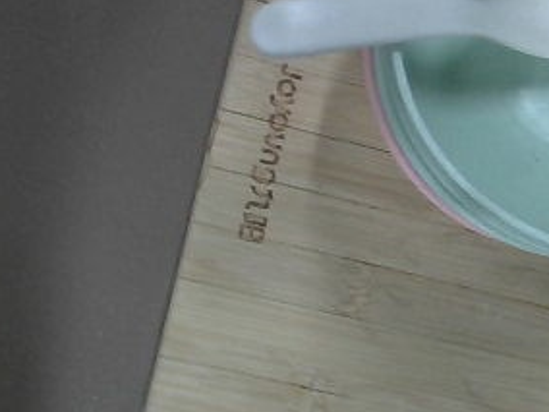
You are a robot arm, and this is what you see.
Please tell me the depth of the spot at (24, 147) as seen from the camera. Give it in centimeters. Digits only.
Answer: 34.9
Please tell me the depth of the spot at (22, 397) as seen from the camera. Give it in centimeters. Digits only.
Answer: 35.6
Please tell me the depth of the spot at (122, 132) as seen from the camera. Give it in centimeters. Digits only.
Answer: 35.2
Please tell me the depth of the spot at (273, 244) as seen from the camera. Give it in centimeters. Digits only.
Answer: 35.5
